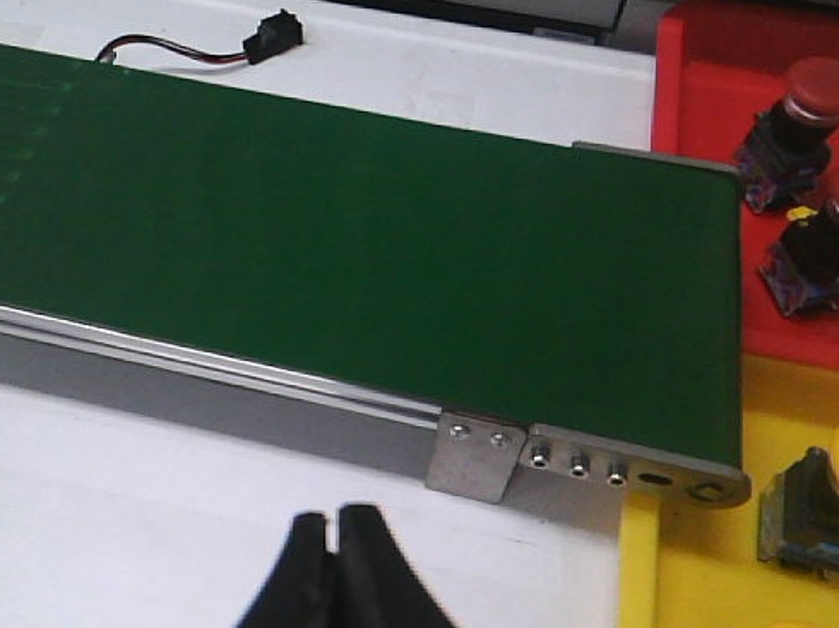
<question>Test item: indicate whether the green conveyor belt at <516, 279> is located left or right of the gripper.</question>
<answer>Going by the photo, right.</answer>
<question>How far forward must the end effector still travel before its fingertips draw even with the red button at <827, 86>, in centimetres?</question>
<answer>32.5cm in the pointing direction.</answer>
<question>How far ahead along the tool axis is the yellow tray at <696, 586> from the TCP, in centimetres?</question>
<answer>19.6cm forward.</answer>
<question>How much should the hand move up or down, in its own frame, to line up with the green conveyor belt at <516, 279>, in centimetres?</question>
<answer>The gripper should go 2.7cm down.</answer>
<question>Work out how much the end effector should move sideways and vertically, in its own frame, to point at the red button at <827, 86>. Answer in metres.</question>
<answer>It's 0.231m right and 0.044m up.</answer>
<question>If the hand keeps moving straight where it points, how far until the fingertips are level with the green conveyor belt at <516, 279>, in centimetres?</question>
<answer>24.1cm forward.</answer>
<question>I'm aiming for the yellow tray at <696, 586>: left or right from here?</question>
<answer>From what I can see, right.</answer>
